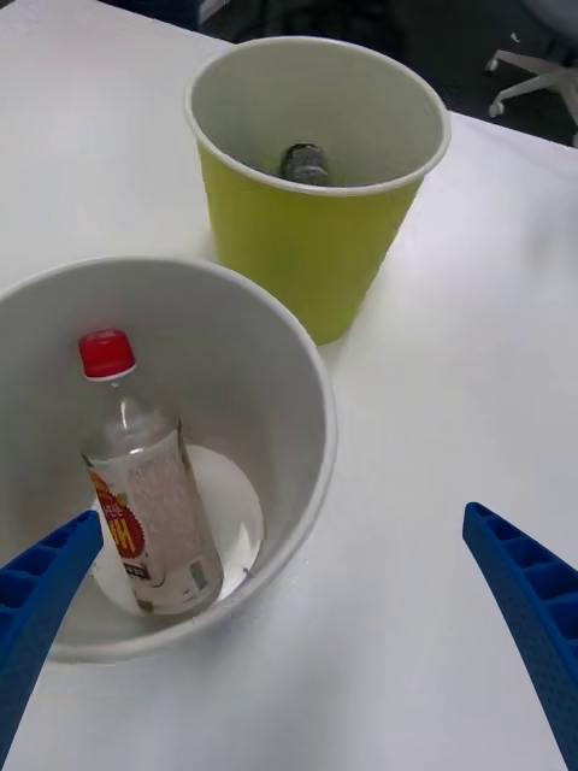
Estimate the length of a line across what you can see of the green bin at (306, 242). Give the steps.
Actual size ≈ 18.7 cm
Opposite edges: (186, 109), (399, 226)
Size in pixels = √((399 - 186)² + (226 - 109)²) = 243 px
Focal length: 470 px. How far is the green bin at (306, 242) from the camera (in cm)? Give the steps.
Distance from the camera = focal length · actual size / size in pixels = 470 · 18.7 / 243 = 36.2 cm
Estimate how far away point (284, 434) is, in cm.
30.8
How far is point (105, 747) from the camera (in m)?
0.337
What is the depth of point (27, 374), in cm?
27.8
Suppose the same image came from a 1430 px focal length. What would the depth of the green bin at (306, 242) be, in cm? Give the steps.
Distance from the camera = focal length · actual size / size in pixels = 1430 · 18.7 / 243 = 110.0 cm
